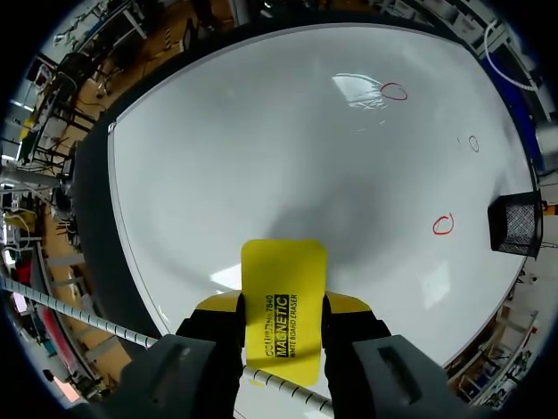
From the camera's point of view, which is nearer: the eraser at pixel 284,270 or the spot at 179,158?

eraser at pixel 284,270

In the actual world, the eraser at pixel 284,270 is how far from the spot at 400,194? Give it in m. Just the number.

0.137

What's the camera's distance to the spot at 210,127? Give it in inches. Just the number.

6.7

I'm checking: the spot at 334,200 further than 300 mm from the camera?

No

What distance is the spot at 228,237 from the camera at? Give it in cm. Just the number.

16.3

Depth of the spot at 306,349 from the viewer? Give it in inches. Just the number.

3.4

